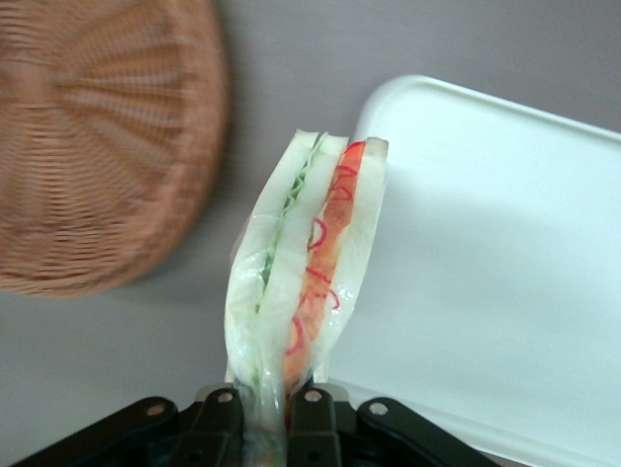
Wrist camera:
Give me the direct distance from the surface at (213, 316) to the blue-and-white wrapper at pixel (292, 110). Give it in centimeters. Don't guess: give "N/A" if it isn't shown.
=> N/A
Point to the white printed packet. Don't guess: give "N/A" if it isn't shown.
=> N/A
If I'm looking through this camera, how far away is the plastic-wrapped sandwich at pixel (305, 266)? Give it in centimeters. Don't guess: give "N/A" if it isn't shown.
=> about 14.8 cm
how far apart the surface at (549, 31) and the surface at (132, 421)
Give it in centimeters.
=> about 30.0 cm
